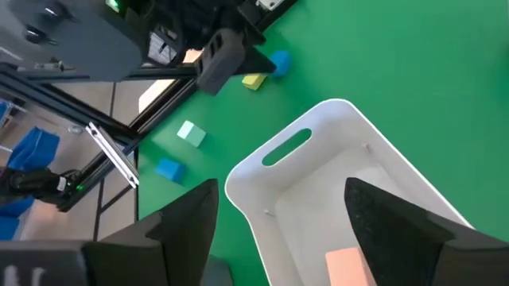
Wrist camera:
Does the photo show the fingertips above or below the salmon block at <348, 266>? Above.
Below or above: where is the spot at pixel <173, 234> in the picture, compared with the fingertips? Below.
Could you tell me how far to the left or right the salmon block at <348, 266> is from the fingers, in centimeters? Right by 6.0 cm.
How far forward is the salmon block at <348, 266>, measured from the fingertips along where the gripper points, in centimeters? 5.5 cm.
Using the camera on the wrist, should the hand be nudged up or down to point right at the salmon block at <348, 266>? Down.
